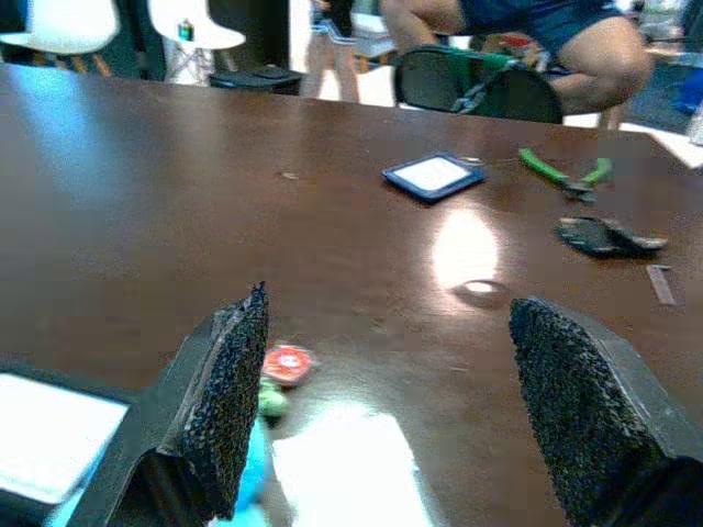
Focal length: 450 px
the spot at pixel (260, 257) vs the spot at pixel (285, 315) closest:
spot at pixel (285, 315)
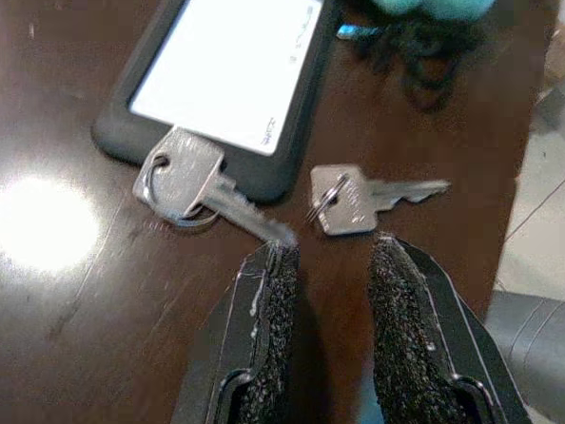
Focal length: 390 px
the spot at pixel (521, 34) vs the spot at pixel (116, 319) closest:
spot at pixel (116, 319)
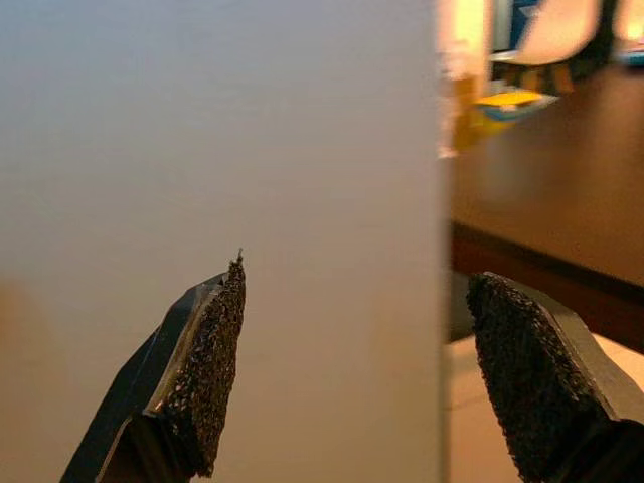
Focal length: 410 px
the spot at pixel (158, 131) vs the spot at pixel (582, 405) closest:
spot at pixel (582, 405)
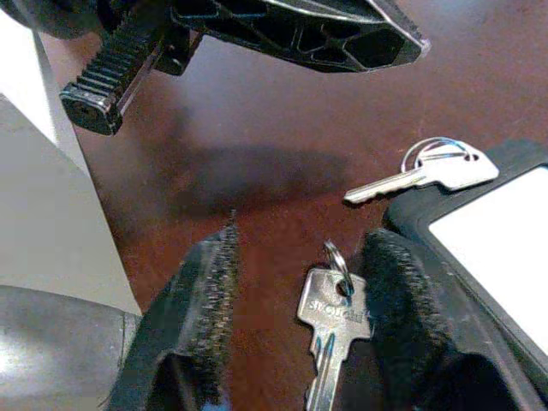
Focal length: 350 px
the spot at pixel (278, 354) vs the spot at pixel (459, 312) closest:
spot at pixel (459, 312)
